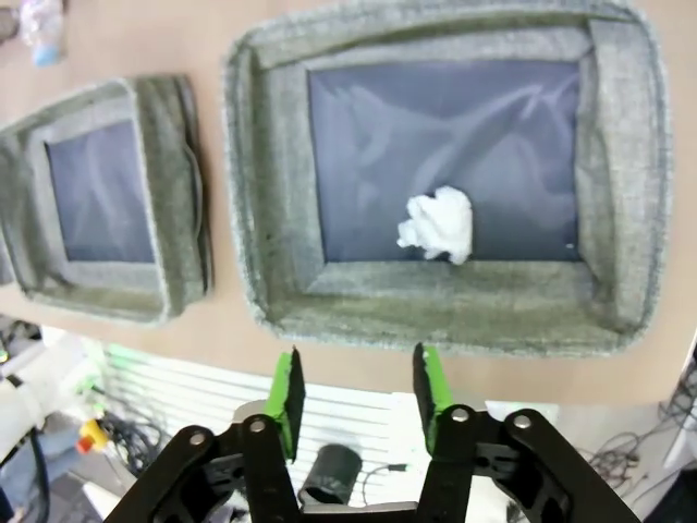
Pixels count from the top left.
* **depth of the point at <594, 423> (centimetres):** 130.1
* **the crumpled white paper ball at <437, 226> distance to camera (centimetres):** 28.0
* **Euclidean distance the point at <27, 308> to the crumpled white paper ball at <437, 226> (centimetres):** 66.1
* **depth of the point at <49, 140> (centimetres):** 37.2
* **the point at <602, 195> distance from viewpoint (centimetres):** 23.3
